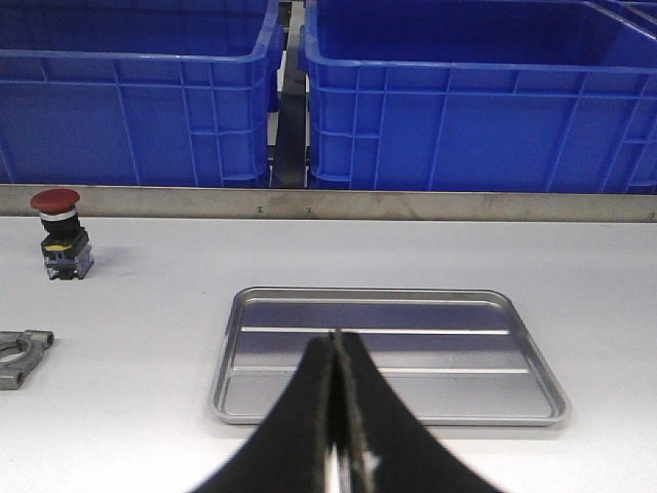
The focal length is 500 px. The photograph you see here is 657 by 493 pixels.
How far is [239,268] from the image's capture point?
49.0cm

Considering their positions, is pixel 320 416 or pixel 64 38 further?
pixel 64 38

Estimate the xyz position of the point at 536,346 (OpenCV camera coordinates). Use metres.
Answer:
(0.161, 0.085, 0.388)

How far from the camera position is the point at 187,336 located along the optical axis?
1.310 ft

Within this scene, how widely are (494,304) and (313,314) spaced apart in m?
0.157

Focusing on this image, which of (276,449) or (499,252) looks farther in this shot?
(499,252)

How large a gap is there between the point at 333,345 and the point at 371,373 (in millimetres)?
14

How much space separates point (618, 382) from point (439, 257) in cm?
19.5

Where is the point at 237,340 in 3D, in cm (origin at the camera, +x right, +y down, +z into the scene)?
(-6.8, 8.2, 39.3)

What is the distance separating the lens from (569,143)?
554mm

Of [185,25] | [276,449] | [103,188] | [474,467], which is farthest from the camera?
[185,25]

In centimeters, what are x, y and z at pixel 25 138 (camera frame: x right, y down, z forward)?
(-31.8, -10.2, 54.0)

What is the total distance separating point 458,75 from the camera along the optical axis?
0.506 meters

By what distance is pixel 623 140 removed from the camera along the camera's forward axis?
550 millimetres

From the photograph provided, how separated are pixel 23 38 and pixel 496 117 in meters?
0.694

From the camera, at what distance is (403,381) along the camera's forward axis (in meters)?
0.358

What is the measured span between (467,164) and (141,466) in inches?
17.21

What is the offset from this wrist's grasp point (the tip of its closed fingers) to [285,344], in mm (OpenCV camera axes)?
(-33, 52, 273)

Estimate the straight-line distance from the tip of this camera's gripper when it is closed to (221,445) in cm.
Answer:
22.6

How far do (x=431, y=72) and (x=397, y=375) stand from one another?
0.989 feet

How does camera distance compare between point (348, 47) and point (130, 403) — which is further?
point (348, 47)

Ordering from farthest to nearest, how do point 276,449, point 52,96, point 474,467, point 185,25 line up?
1. point 185,25
2. point 52,96
3. point 474,467
4. point 276,449

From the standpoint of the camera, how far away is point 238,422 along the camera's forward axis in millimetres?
321

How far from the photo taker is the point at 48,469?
293mm

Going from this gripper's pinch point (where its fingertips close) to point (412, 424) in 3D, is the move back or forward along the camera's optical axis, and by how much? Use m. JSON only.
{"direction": "back", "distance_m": 0.039}

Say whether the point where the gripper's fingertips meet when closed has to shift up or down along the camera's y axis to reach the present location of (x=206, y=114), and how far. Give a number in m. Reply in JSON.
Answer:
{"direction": "up", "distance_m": 0.157}

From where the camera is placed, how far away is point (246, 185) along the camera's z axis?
1.907 feet
